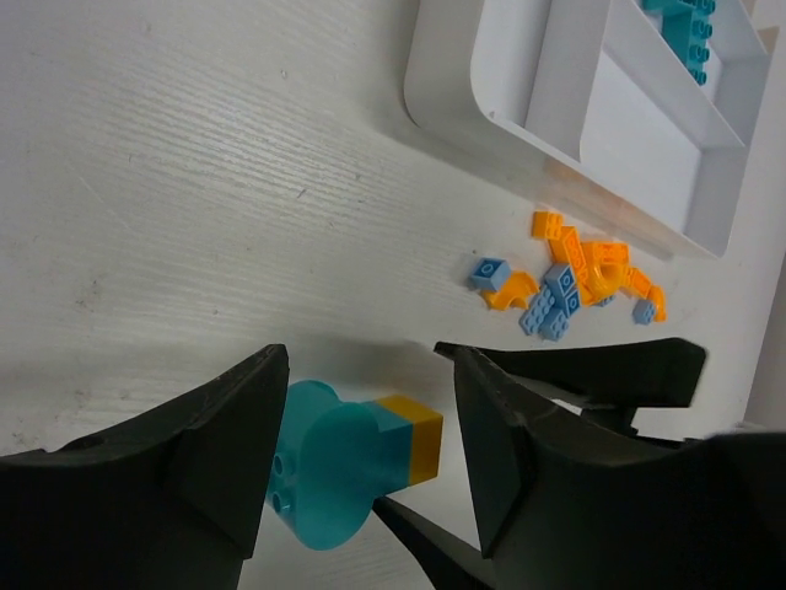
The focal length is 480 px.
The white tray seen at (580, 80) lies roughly one hundred ninety-two millimetres from the fingertips.
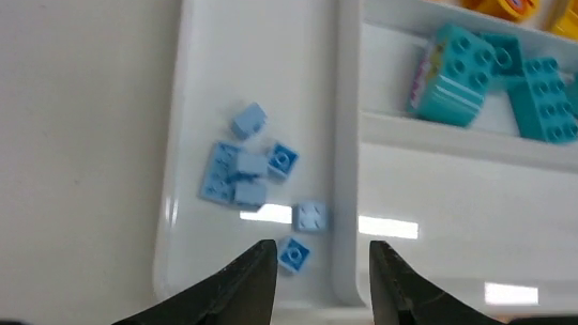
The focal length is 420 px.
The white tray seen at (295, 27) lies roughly one hundred sixty-four millimetres from the fingertips.
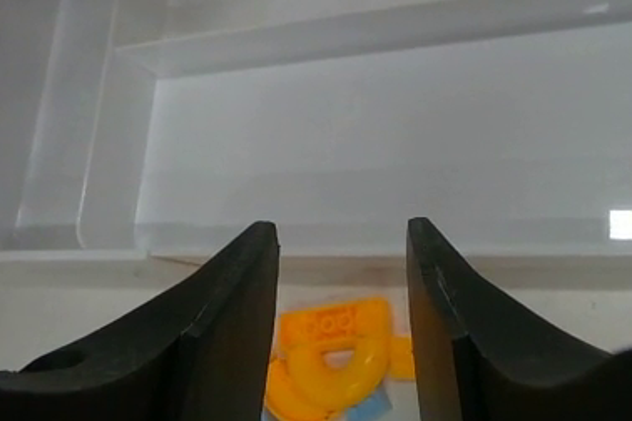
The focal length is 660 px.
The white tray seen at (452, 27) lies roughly one hundred fifty-eight millimetres from the fingertips.
